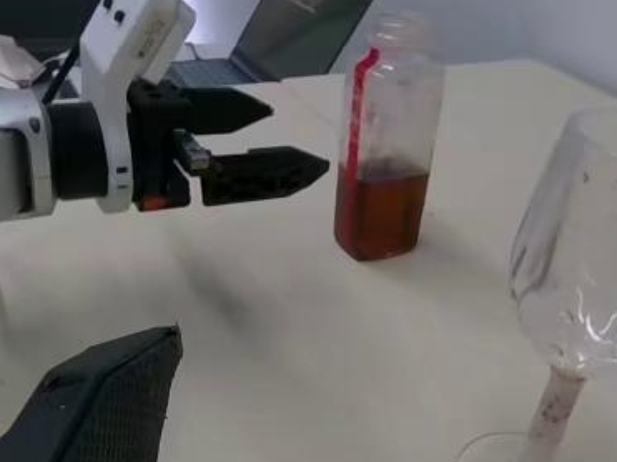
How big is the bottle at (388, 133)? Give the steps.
True size ≈ 15.7 cm
Edge pixels: (373, 260), (404, 12)
Apparent size = √((404 − 373)² + (260 − 12)²) = 250 px
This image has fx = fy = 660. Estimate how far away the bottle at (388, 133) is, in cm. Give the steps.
Depth = focal length × true size / apparent size = 660 × 15.7 / 250 = 41.4 cm
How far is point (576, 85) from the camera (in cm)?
80.1
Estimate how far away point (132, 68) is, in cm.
30.9
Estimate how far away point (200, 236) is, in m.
0.458
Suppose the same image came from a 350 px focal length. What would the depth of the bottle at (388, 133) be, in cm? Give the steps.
Depth = focal length × true size / apparent size = 350 × 15.7 / 250 = 22.0 cm
